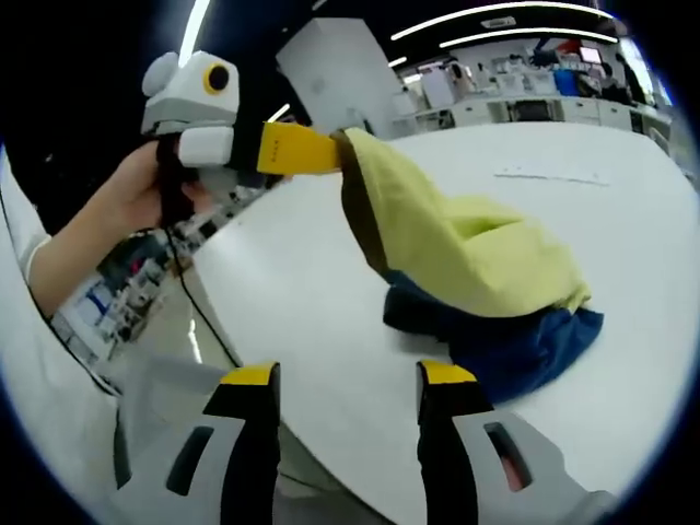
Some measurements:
[request] Tell me the distance between the camera and point 238,325. Reply in plain English.
[reply] The depth is 41.0 cm.
[request] Do you think point 152,287 or point 287,214 is closer to the camera? Reply in plain English.
[reply] That's point 287,214.
[request] How far away does point 467,148 sit from the point where this was shot? Reply in plain English.
[reply] Depth: 61.3 cm.
[request] How far is point 387,124 from me, looking through this camera? Reply in plain English.
[reply] 259.2 cm from the camera.
[request] Relative to the camera, is point 441,314 farther off than point 289,167?
[reply] yes
[request] Determine the distance from point 238,325 to point 467,148. Reply in plain English.
[reply] They're about 80.6 cm apart.
